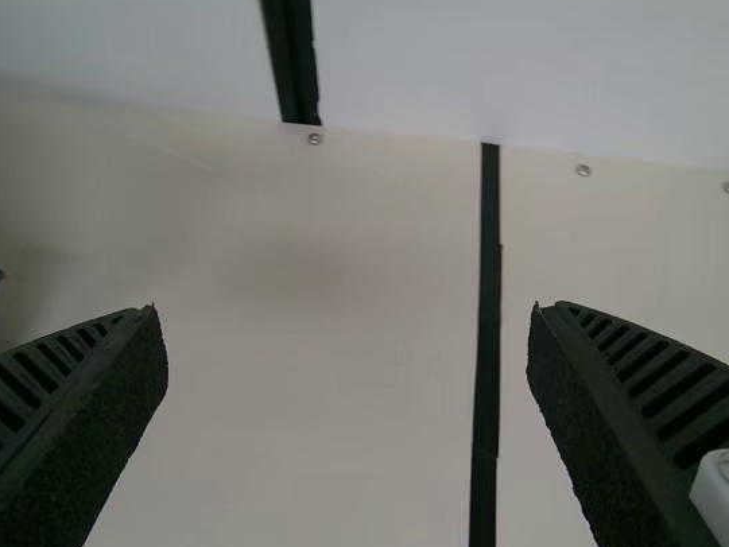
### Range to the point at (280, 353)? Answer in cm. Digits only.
40.5

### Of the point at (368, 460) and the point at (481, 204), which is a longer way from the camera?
point at (481, 204)

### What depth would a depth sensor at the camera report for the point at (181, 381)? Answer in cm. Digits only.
39.4

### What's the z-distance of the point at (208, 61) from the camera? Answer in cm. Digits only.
47.0

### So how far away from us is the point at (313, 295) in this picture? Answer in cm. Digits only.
42.9

